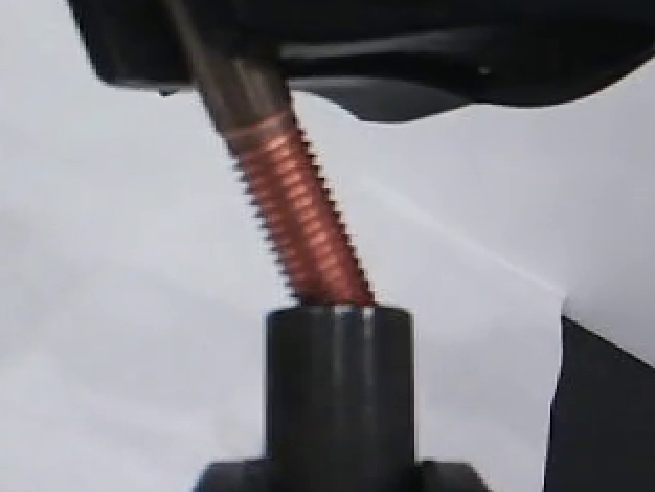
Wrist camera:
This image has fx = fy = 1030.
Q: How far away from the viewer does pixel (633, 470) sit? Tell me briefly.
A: The depth of pixel (633, 470) is 67.0 centimeters.
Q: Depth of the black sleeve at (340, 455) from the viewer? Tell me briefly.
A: The depth at the black sleeve at (340, 455) is 11.2 centimeters.
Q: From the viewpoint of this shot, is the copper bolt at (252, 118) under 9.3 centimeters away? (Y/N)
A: N.
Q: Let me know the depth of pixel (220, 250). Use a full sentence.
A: From the viewpoint of this photo, pixel (220, 250) is 64.9 centimeters away.
